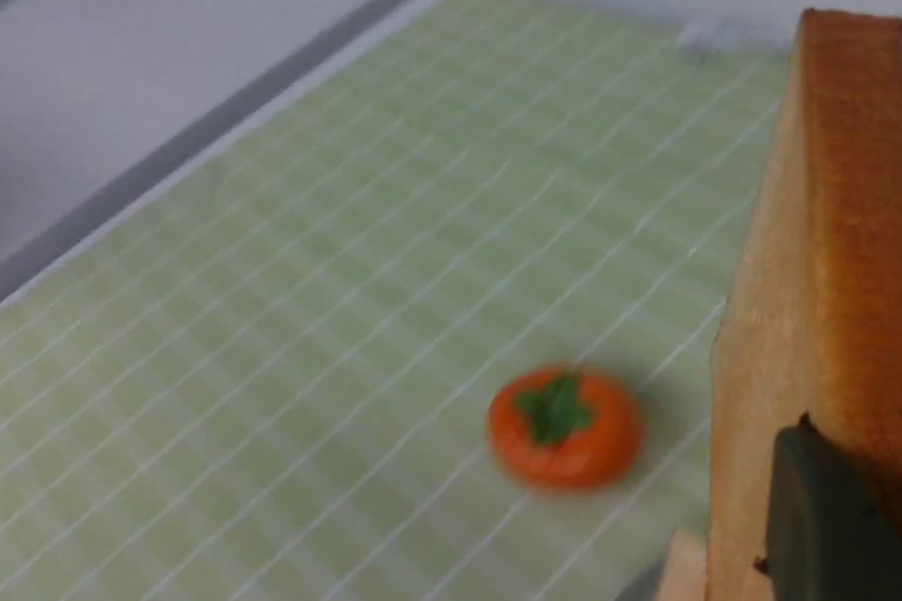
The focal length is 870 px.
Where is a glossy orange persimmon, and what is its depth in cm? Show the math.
Location: (564, 427)
Edges: (487, 426), (641, 426)
Apparent size = 641 - 487 = 154 px
True size ≈ 9.3 cm
Depth = focal length × true size / apparent size = 870 × 9.3 / 154 = 52.5 cm
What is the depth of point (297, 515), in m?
0.578
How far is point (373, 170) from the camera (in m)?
0.817
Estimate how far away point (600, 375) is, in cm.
58.3
